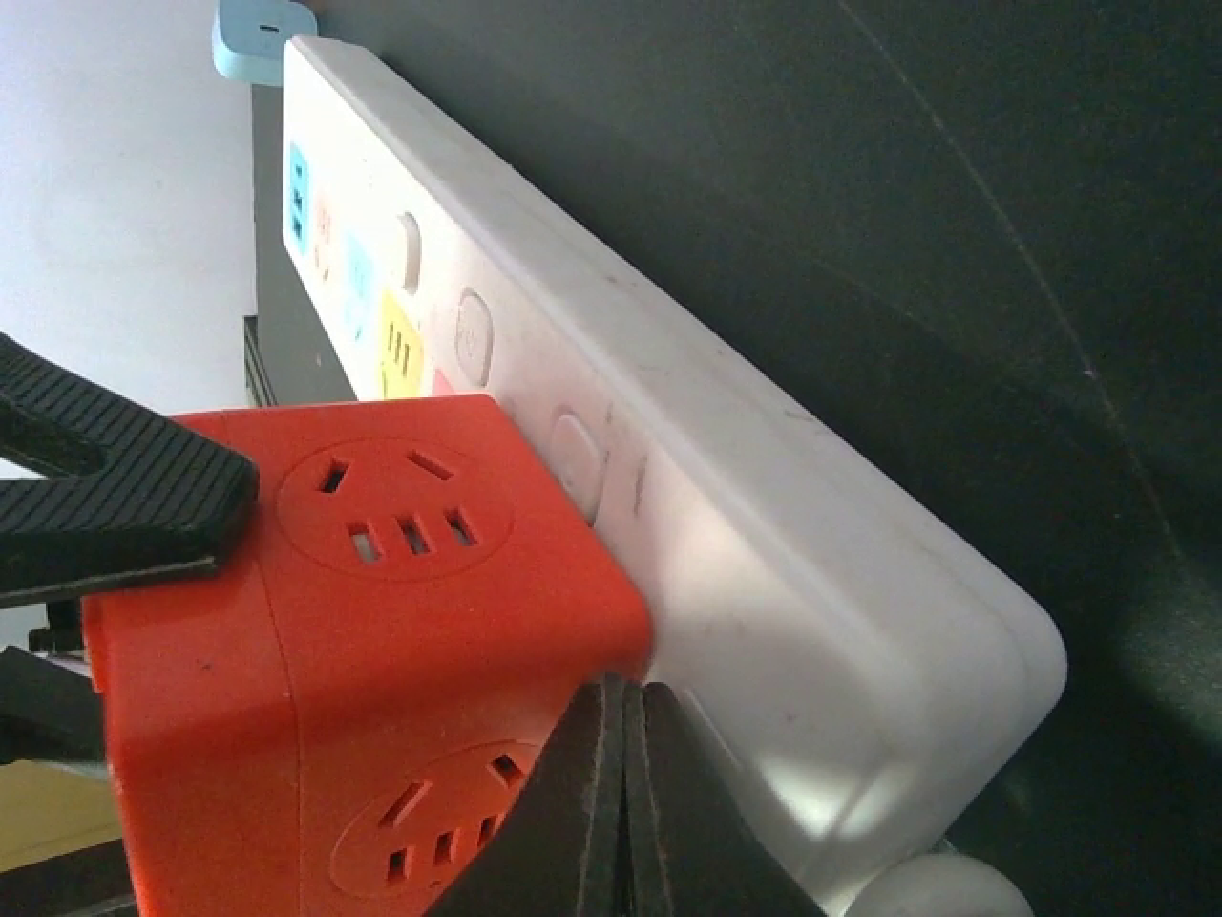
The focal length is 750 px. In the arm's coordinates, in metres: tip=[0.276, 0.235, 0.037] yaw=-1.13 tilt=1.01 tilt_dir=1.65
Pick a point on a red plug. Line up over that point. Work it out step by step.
Red plug: at (363, 612)
Going straight down, the gripper lands at: (625, 721)
Error right in the picture ~ -0.005 m
Error up in the picture ~ 0.019 m
Picture right, in the arm's axes = (cos(yaw), sin(yaw)) = (cos(-1.13), sin(-1.13)) = (0.427, -0.904)
Picture up, in the arm's axes = (-sin(yaw), cos(yaw)) = (0.904, 0.427)
Move = error right * picture right + error up * picture up = -0.005 * (0.427, -0.904) + 0.019 * (0.904, 0.427) = (0.015, 0.013) m
New position = tip + move = (0.276, 0.235) + (0.015, 0.013) = (0.291, 0.248) m
Distance to move = sqrt(0.015**2 + 0.013**2) = 0.01985 m
Lined up before the move (within 0.02 m)? 0.01985 < 0.02, so yes
